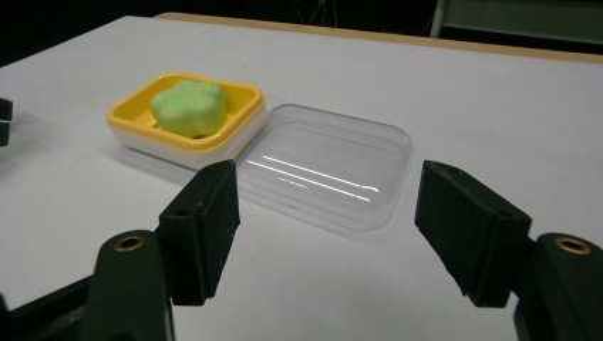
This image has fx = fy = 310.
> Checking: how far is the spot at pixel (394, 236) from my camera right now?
202 mm
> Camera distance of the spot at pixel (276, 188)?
241 mm
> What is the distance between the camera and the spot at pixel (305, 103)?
326 mm
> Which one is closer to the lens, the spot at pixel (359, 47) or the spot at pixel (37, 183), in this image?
the spot at pixel (37, 183)
